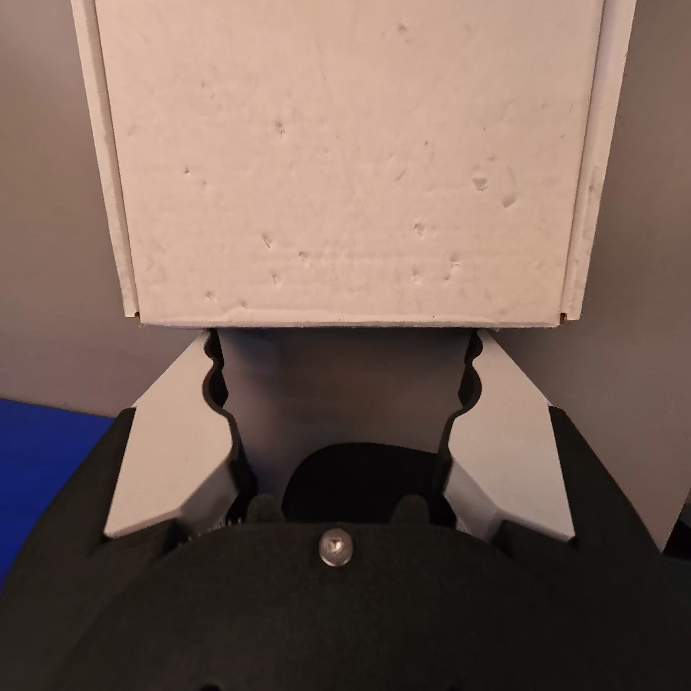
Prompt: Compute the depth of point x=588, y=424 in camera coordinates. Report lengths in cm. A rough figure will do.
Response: 15 centimetres

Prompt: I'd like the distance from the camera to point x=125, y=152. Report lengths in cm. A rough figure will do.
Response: 9 centimetres

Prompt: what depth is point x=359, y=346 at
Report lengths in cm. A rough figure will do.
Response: 15 centimetres

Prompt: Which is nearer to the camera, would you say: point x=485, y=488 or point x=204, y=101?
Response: Point x=485, y=488

